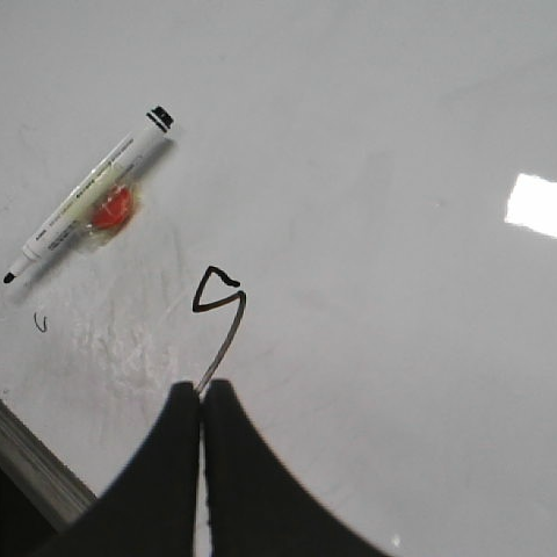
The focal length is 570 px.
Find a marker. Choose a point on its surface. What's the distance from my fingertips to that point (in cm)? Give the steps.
Where the fingertips would meet: pixel (207, 420), depth ≈ 11.7 cm
Marker: pixel (74, 214), depth ≈ 33.8 cm
Ahead = object depth - fingertip depth = 33.8 - 11.7 = 22.1 cm
Right of the fingertips ≈ -7.8 cm
Down from the fingertips ≈ -6.3 cm
Total distance = √(ahead² + right² + down²) = √(22.1² + (-7.8)² + (-6.3)²) = 24.3 cm
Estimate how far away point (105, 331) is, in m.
0.321
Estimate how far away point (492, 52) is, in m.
0.280
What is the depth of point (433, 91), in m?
0.286
